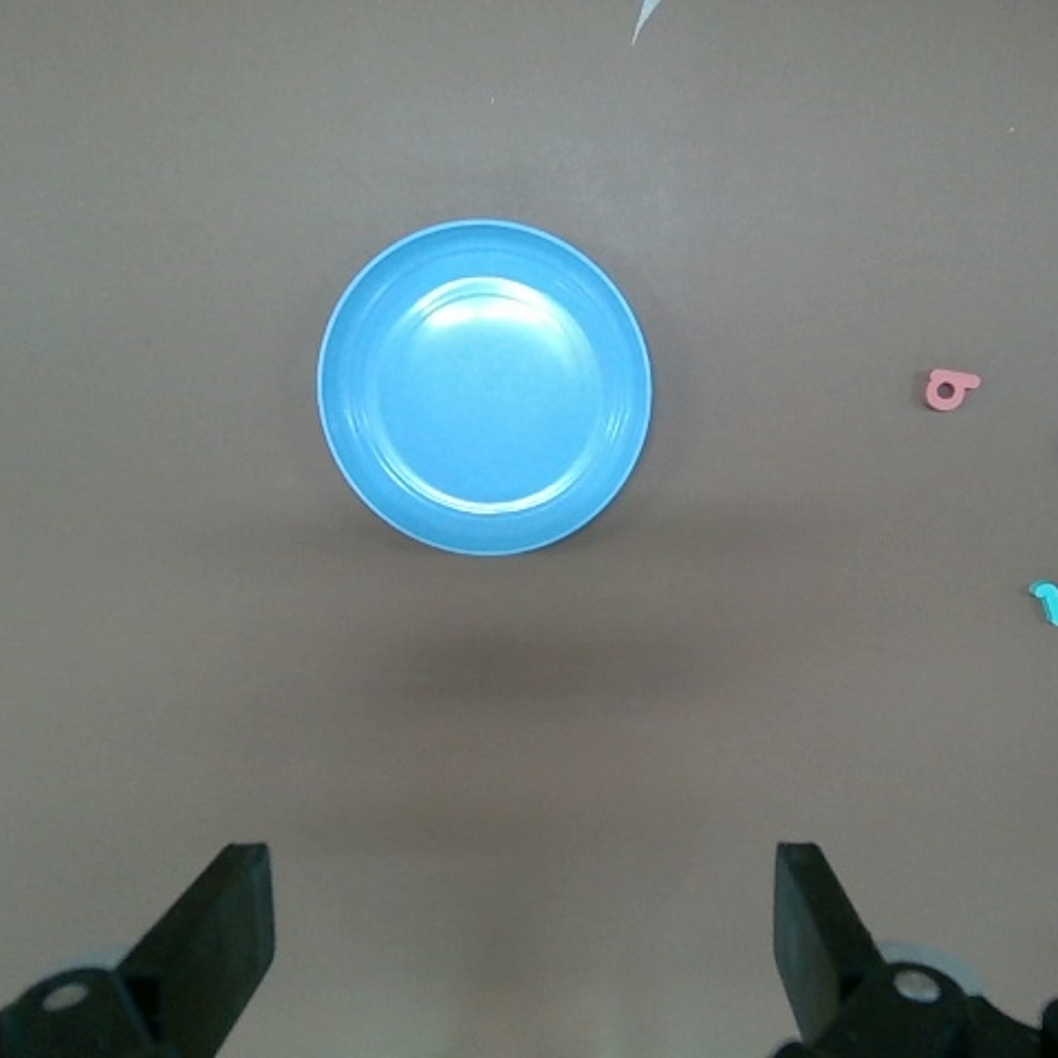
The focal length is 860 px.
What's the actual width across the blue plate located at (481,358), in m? Around 0.197m.
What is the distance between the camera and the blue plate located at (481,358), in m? Around 0.519m.
